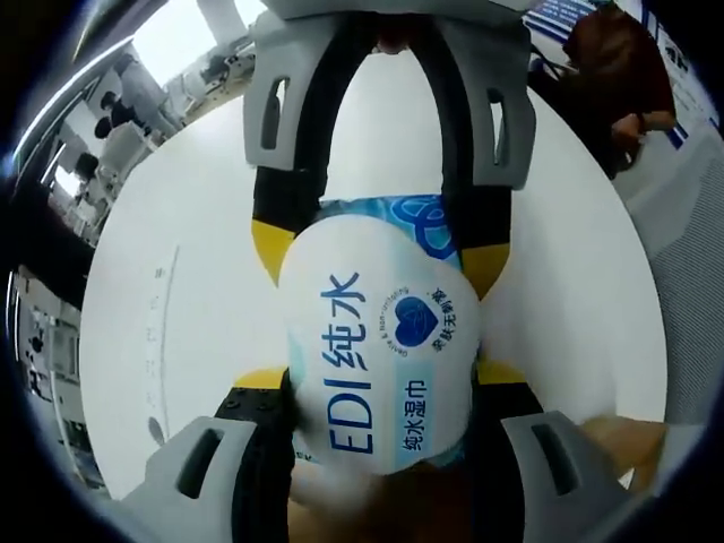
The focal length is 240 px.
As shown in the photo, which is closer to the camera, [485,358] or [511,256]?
[485,358]

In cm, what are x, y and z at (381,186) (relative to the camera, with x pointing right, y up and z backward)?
(0.9, 7.0, -21.2)

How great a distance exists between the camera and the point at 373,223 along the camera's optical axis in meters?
0.087

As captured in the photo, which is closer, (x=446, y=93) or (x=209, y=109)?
(x=446, y=93)

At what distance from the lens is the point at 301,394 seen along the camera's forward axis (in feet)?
0.262

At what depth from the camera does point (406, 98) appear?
0.272 metres

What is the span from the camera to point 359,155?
23.4 centimetres

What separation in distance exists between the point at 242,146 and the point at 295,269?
1.040ft

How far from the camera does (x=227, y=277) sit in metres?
0.200

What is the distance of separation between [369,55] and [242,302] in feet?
1.760

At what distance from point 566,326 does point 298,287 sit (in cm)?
18.9

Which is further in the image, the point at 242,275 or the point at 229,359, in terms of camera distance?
the point at 242,275

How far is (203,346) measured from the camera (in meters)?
0.175

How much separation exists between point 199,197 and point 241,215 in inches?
4.51

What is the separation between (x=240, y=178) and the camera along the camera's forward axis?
0.850 ft

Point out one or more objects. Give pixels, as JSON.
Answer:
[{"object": "box", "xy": [622, 436]}]

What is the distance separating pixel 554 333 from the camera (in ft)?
0.446

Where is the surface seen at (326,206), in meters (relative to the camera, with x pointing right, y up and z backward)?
(-0.019, 0.023, -0.095)
